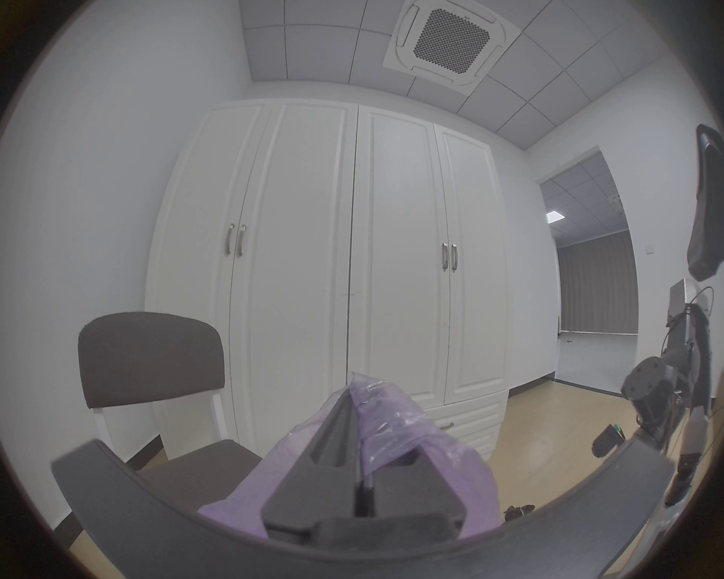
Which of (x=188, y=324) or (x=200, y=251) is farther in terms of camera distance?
(x=200, y=251)

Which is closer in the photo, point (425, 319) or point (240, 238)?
point (240, 238)

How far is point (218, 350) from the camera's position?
0.466m

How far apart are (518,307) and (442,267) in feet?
4.530

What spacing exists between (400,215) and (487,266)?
1.500 ft

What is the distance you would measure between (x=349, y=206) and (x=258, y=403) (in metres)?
0.763

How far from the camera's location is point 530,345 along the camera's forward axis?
4.945 ft

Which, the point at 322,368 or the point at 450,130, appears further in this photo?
the point at 450,130

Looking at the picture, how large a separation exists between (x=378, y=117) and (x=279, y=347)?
1.066m

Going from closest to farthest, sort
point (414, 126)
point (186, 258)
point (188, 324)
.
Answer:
point (188, 324) → point (186, 258) → point (414, 126)

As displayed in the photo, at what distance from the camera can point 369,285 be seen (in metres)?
0.666

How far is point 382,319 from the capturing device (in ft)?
2.188

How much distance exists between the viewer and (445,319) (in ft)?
2.350

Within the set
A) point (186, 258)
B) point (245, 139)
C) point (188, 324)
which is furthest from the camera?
point (245, 139)

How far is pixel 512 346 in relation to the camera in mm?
770

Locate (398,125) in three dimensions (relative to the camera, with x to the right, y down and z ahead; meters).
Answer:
(0.175, -0.780, 0.745)

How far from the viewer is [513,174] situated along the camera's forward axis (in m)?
1.647

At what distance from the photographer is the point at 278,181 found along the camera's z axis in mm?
628

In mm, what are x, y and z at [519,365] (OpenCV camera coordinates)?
(1490, 707, 1461)

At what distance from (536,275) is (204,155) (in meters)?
2.691

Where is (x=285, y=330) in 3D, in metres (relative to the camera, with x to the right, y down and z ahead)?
(-0.246, 0.131, 0.601)

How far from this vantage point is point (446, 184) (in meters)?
0.764

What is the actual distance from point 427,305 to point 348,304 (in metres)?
0.294
